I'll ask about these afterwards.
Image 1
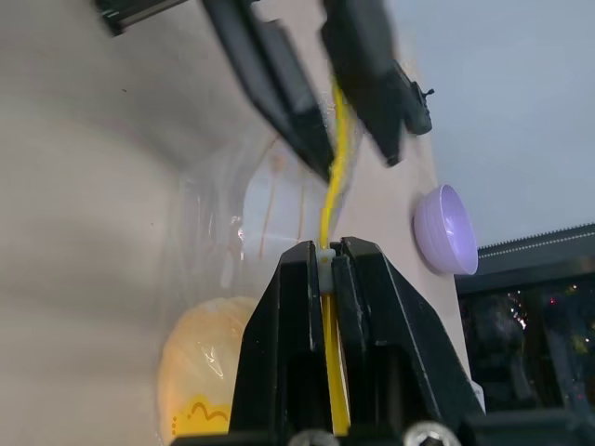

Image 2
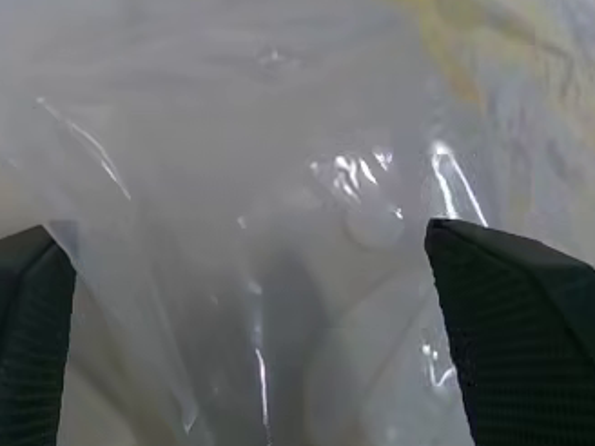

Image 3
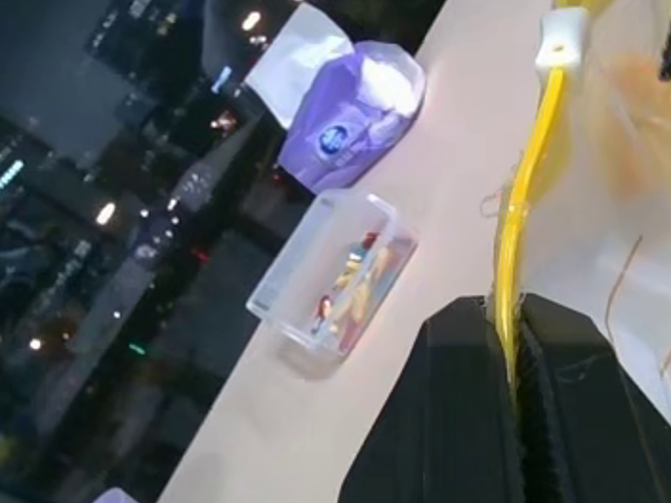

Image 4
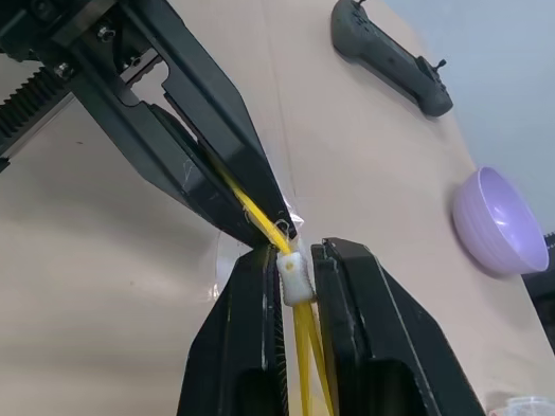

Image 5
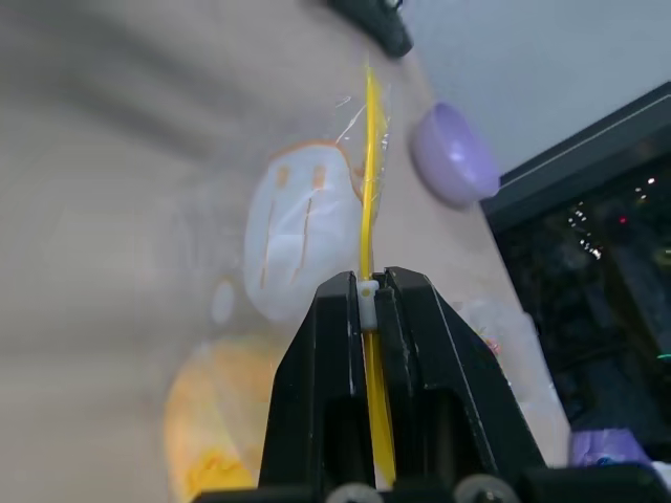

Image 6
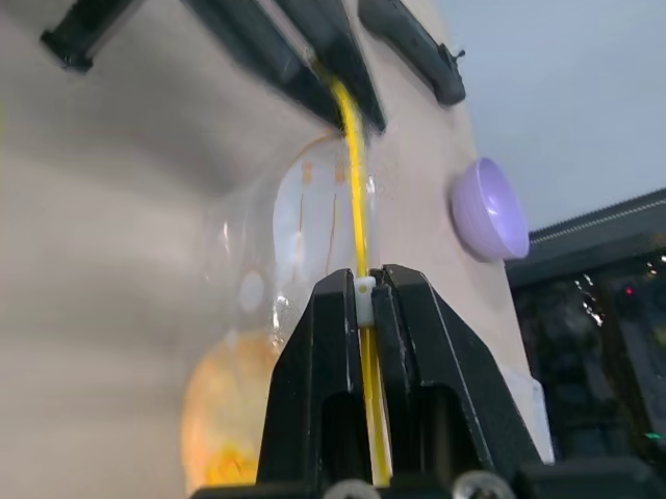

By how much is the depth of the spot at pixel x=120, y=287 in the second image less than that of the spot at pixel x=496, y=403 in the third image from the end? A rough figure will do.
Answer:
27 centimetres
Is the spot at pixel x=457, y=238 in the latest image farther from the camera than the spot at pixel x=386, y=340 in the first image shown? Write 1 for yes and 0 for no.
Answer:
1
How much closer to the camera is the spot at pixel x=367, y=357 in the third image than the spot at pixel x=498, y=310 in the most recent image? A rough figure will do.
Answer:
9 centimetres
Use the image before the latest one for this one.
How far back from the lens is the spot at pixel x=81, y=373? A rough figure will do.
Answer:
18 centimetres
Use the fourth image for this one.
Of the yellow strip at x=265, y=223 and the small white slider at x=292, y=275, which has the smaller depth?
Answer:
the small white slider
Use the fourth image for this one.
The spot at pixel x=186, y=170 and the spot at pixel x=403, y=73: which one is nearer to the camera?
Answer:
the spot at pixel x=186, y=170
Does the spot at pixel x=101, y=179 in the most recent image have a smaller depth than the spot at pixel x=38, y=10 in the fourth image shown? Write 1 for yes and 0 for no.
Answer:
0
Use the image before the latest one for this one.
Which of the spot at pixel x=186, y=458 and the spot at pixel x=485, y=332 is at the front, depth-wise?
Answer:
the spot at pixel x=186, y=458
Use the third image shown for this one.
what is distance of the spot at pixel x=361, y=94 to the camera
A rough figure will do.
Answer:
62 centimetres
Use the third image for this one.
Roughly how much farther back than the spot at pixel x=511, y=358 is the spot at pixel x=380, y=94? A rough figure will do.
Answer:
54 centimetres
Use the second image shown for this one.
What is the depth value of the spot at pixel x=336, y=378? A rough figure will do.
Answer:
11 centimetres
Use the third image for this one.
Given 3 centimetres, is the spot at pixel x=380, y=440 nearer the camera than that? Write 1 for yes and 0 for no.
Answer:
0
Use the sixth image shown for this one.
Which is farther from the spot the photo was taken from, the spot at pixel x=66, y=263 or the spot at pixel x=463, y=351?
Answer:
the spot at pixel x=66, y=263
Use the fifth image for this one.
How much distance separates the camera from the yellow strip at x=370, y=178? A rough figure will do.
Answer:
10 centimetres
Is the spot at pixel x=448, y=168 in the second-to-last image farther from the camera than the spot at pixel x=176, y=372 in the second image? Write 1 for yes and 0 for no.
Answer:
1
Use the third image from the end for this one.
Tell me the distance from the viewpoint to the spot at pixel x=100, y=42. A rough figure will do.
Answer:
12 centimetres
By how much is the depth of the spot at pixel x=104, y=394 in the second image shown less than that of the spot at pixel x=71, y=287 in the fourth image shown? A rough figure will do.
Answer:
9 centimetres
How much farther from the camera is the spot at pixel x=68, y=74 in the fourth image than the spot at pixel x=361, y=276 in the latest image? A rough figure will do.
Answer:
3 centimetres
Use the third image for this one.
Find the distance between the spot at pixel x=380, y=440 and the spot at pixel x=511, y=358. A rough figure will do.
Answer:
2 centimetres
